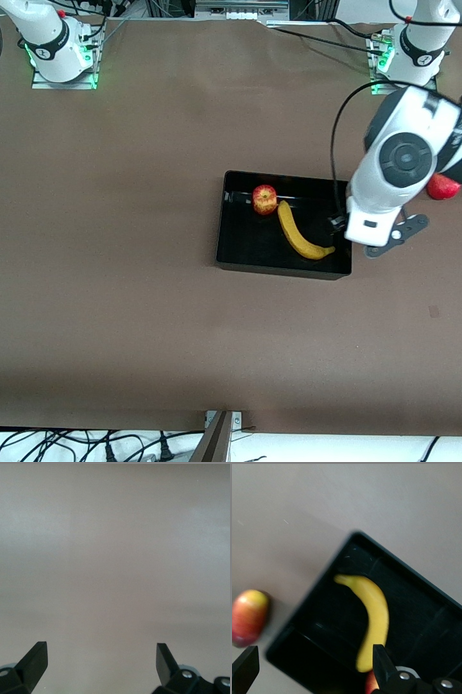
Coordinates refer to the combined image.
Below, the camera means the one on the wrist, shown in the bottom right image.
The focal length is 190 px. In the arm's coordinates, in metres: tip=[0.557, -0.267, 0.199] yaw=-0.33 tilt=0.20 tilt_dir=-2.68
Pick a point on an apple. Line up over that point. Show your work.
Apple: pixel (370, 685)
Where the gripper would land: (338, 584)
Error right in the image ≈ 0.062 m
Error up in the image ≈ -0.173 m
Image right, in the arm's axes = (cos(yaw), sin(yaw)) = (cos(-0.33), sin(-0.33)) = (0.946, -0.324)
Image up, in the arm's axes = (-sin(yaw), cos(yaw)) = (0.324, 0.946)
Move = error right × image right + error up × image up = 0.062 × (0.946, -0.324) + (-0.173) × (0.324, 0.946) = (0.003, -0.184) m
New position = tip + move = (0.557, -0.267) + (0.003, -0.184) = (0.560, -0.451) m
Length of the move = √(0.003² + (-0.184)²) = 0.184 m
Lined up to begin with (within 0.02 m)? 0.184 ≥ 0.02, so no
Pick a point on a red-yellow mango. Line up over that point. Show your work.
Red-yellow mango: pixel (247, 617)
Where the gripper would land: (338, 584)
Error right in the image ≈ -0.160 m
Error up in the image ≈ -0.051 m
Image right, in the arm's axes = (cos(yaw), sin(yaw)) = (cos(-0.33), sin(-0.33)) = (0.946, -0.324)
Image up, in the arm's axes = (-sin(yaw), cos(yaw)) = (0.324, 0.946)
Move = error right × image right + error up × image up = -0.160 × (0.946, -0.324) + (-0.051) × (0.324, 0.946) = (-0.168, 0.004) m
New position = tip + move = (0.557, -0.267) + (-0.168, 0.004) = (0.389, -0.263) m
Length of the move = √((-0.168)² + 0.004²) = 0.168 m
Lined up to begin with (within 0.02 m)? 0.168 ≥ 0.02, so no
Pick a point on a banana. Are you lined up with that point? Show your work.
Banana: pixel (374, 614)
Where the gripper would land: (338, 584)
Error right in the image ≈ 0.065 m
Error up in the image ≈ -0.040 m
Image right, in the arm's axes = (cos(yaw), sin(yaw)) = (cos(-0.33), sin(-0.33)) = (0.946, -0.324)
Image up, in the arm's axes = (-sin(yaw), cos(yaw)) = (0.324, 0.946)
Move = error right × image right + error up × image up = 0.065 × (0.946, -0.324) + (-0.040) × (0.324, 0.946) = (0.049, -0.059) m
New position = tip + move = (0.557, -0.267) + (0.049, -0.059) = (0.606, -0.326) m
Length of the move = √(0.049² + (-0.059)²) = 0.077 m
Lined up (within 0.02 m)? 0.077 ≥ 0.02, so no
